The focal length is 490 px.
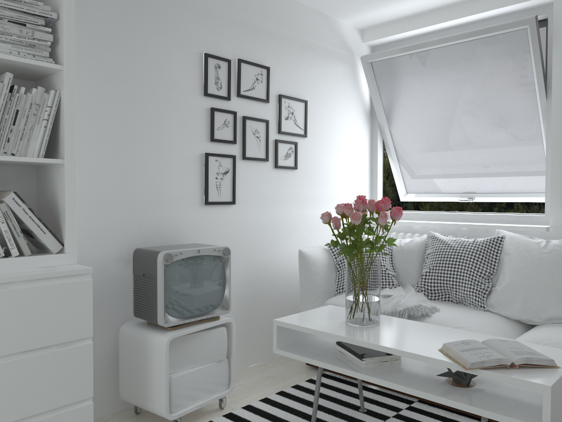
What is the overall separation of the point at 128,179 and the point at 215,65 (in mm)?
901

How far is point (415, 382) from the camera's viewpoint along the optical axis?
191 cm

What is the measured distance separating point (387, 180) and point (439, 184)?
4806mm

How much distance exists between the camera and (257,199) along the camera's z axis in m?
3.19

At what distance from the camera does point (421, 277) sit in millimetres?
3129

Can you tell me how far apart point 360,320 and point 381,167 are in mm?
2202

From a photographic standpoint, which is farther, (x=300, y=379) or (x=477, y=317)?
(x=300, y=379)

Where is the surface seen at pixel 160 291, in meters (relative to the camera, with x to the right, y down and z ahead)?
(-0.55, 0.37, 2.23)

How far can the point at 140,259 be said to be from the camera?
234 centimetres

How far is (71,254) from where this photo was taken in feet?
6.56

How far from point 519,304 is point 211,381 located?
5.58 ft

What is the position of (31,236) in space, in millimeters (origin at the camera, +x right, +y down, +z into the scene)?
(-1009, 101, 1969)

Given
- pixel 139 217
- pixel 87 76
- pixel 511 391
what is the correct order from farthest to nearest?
pixel 139 217 > pixel 87 76 > pixel 511 391

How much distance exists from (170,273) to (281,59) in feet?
5.84

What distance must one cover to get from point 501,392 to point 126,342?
1.66 m

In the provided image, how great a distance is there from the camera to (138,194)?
2555mm

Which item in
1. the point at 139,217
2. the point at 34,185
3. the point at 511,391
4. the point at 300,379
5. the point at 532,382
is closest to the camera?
the point at 532,382

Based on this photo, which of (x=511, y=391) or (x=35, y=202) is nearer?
(x=511, y=391)

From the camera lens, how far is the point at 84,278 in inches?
75.3

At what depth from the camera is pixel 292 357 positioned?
226cm

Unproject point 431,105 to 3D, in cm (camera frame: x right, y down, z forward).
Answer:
(117, -82, 379)

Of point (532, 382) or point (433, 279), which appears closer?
point (532, 382)

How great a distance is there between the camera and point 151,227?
2.62 m
